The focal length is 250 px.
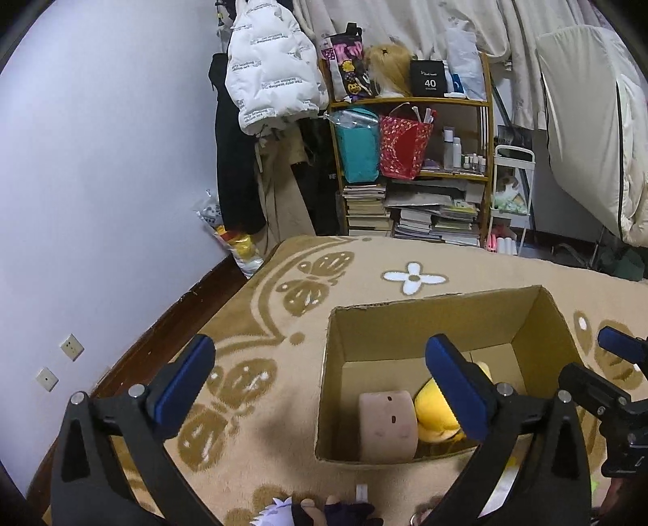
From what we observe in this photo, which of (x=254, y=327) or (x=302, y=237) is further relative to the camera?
(x=302, y=237)

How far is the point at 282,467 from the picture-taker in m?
0.200

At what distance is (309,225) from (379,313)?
3.177ft

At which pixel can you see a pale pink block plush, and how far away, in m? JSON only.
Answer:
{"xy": [388, 429], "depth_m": 0.170}

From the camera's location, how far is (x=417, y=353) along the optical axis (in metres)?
0.278

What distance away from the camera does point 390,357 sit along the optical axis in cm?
28.7

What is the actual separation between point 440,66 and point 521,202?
67.5 centimetres

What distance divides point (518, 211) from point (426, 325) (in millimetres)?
949

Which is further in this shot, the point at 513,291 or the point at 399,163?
the point at 399,163

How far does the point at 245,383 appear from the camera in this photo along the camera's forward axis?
1.001 feet

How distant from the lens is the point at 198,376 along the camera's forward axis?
8.2 centimetres

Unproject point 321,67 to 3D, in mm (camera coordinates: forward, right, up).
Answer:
(783, 4, 800)

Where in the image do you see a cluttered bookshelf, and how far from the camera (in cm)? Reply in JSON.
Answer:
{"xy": [413, 170], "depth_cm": 90.2}

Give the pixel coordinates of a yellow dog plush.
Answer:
[438,417]

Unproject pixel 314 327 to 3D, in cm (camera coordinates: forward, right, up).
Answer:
(37.1, -1.0, -9.7)

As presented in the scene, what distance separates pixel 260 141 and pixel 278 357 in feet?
2.904

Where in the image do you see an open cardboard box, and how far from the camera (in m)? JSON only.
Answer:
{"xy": [442, 320], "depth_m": 0.236}

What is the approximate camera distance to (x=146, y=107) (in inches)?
28.02

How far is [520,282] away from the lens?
355 mm

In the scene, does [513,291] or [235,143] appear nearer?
[513,291]

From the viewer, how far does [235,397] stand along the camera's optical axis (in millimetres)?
286
